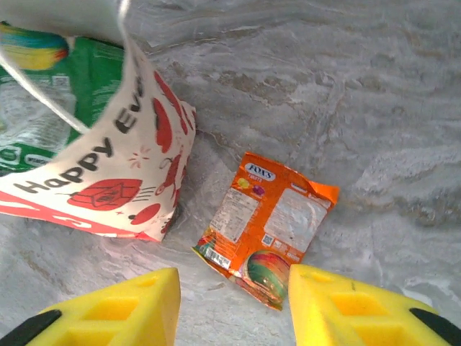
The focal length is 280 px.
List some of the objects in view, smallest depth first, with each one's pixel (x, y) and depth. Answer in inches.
1. white red paper bag: [122, 176], 8.6 in
2. green snack packet: [82, 82], 9.5 in
3. orange candy packet: [269, 215], 13.6 in

